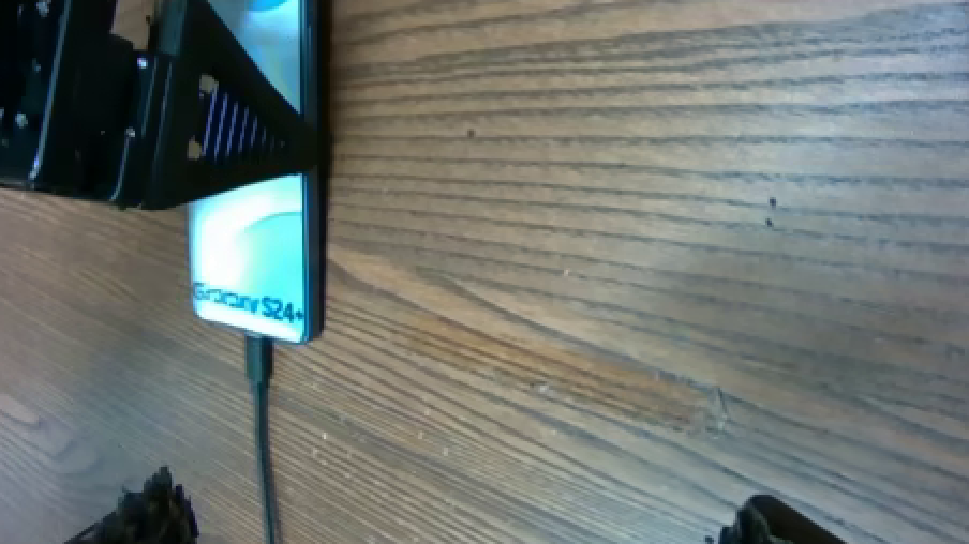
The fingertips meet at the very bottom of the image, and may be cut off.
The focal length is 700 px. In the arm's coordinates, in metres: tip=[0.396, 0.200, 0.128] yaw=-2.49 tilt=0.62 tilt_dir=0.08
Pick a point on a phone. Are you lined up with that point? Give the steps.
Phone: pixel (254, 223)
Where the gripper would land, going straight down: (710, 346)
Offset right in the picture ≈ -0.186 m
Offset up in the picture ≈ 0.033 m
Picture right, in the arm's axes = (cos(yaw), sin(yaw)) = (cos(-2.49), sin(-2.49)) = (-0.795, -0.606)
Picture up, in the arm's axes = (-sin(yaw), cos(yaw)) = (0.606, -0.795)
Move = offset right · picture right + offset up · picture up = -0.186 · (-0.795, -0.606) + 0.033 · (0.606, -0.795) = (0.168, 0.086) m
Target = tip + move = (0.396, 0.200) + (0.168, 0.086) = (0.564, 0.286) m
Length of the move = √(0.168² + 0.086²) = 0.189 m
Lined up (within 0.02 m)? 0.189 ≥ 0.02, so no
